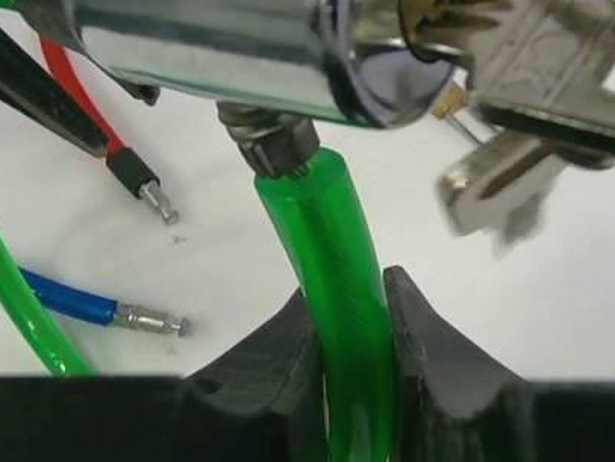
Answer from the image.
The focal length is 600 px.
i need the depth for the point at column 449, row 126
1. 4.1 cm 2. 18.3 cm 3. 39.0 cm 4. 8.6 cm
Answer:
3.
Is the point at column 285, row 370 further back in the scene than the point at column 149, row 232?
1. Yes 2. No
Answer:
2.
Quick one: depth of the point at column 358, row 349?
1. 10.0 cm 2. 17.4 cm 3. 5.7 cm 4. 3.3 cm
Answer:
1.
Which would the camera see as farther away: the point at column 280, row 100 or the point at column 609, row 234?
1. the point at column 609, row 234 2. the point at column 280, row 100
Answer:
1.
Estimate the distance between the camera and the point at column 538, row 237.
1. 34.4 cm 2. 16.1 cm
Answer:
1.
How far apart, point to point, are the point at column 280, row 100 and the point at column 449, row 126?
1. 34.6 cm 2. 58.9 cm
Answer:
1.
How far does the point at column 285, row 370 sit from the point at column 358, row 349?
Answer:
2.0 cm
